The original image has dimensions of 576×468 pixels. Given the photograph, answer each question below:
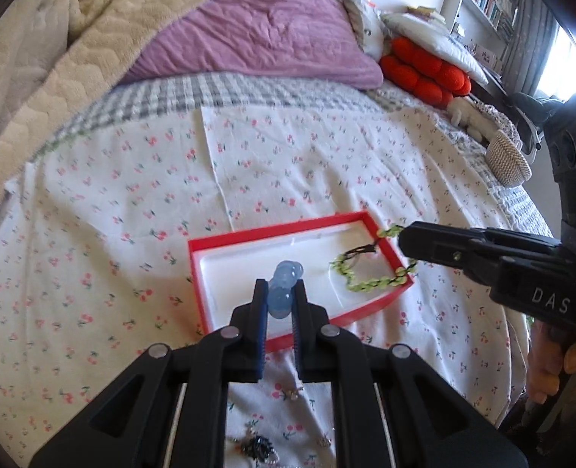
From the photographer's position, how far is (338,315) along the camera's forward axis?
6.19 inches

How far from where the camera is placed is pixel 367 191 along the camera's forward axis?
319 mm

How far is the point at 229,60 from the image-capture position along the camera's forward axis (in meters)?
0.424

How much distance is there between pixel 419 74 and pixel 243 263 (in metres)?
0.950

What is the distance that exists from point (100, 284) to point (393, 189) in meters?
0.411

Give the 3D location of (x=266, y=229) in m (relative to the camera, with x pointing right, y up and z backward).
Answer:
(-0.018, 0.004, -0.196)

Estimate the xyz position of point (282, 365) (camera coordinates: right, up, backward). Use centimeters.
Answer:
(-0.3, -11.3, -17.7)

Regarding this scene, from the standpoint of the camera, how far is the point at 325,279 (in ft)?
0.648

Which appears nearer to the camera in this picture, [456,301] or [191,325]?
[191,325]

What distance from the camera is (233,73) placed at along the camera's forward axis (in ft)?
1.410

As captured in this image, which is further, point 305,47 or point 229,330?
point 305,47

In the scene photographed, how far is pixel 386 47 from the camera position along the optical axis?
656mm

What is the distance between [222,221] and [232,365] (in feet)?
0.645

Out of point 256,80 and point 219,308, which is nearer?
point 219,308

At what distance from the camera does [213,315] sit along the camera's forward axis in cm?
15.5

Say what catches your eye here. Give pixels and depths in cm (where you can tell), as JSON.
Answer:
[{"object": "pale blue bead bracelet", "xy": [284, 281]}, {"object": "purple pillow", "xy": [249, 39], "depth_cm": 42.5}, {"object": "small charm", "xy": [291, 393], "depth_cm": 16.5}, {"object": "red box", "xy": [197, 281], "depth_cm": 15.7}]

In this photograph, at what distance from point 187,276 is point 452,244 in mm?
215

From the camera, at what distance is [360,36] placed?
54.7 cm
